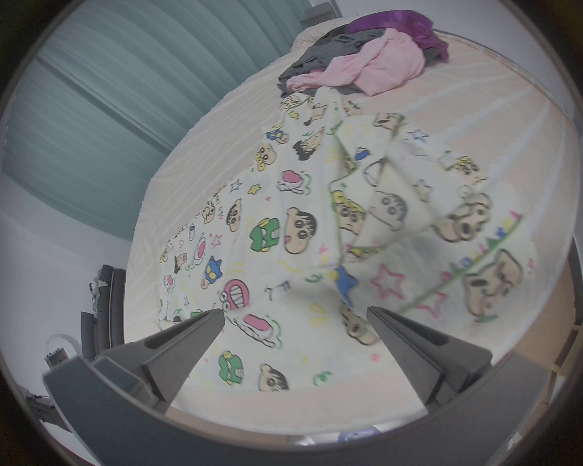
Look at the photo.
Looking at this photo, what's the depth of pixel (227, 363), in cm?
15.6 centimetres
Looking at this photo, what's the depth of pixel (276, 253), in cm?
19.0 centimetres
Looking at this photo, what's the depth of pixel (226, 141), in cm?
40.3 centimetres
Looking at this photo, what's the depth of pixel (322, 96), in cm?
20.4 centimetres
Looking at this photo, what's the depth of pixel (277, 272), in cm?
17.7 centimetres
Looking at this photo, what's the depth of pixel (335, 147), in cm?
17.5 centimetres
